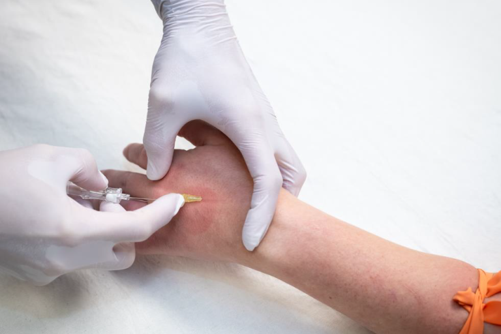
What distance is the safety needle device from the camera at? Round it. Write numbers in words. thirty-eight centimetres
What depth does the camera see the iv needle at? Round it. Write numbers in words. thirty-nine centimetres
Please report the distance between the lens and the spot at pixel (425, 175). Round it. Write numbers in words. forty-five centimetres
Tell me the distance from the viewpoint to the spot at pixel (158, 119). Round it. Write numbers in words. thirty-nine centimetres
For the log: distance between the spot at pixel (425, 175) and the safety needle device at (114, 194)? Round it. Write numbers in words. twenty-three centimetres
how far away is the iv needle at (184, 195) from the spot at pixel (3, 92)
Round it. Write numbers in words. eighteen centimetres
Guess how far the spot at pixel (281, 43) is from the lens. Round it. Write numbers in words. fifty centimetres
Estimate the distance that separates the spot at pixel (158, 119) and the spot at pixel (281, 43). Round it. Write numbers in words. sixteen centimetres
